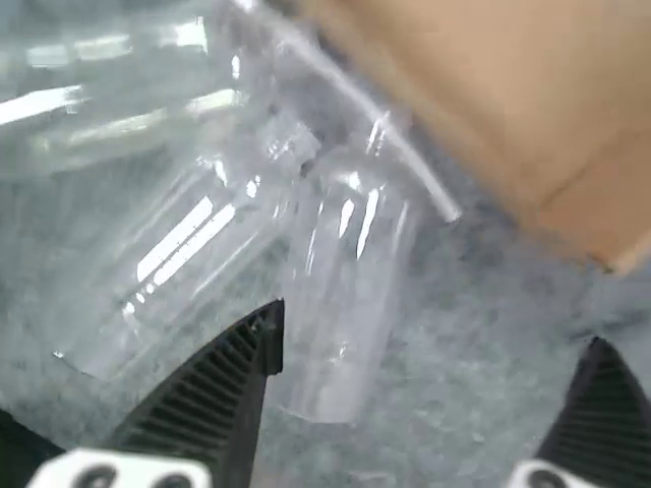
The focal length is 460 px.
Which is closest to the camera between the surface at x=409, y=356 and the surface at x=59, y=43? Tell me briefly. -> The surface at x=59, y=43 is nearer the lens.
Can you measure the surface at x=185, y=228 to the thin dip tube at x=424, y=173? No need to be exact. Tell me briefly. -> That's roughly 98 mm.
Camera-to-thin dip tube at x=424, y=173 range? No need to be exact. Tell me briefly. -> It's roughly 180 mm from the lens.
